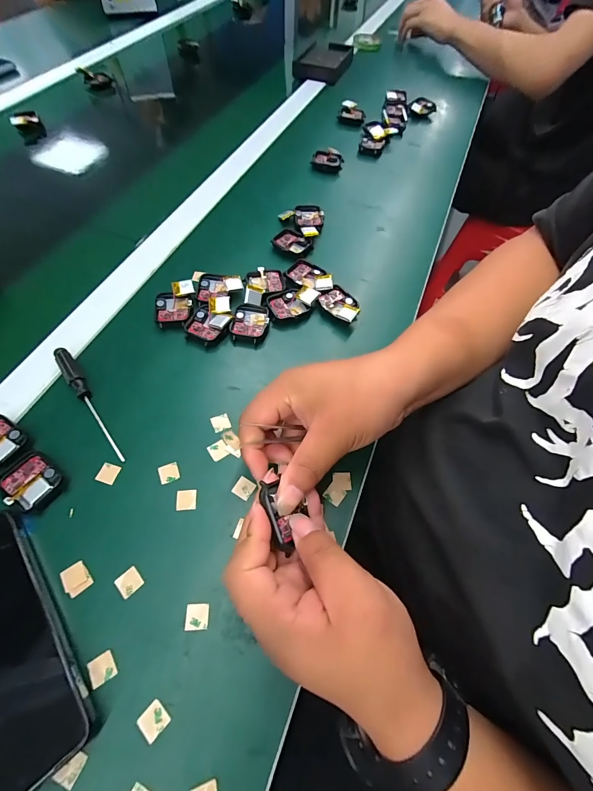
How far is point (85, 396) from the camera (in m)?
0.30
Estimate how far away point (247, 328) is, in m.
0.35
